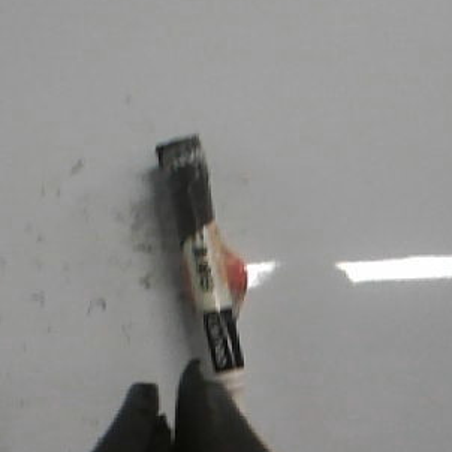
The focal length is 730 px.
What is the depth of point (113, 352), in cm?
34.4
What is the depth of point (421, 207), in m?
0.354
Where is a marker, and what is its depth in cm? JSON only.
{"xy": [214, 270], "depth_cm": 33.1}
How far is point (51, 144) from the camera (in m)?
0.348
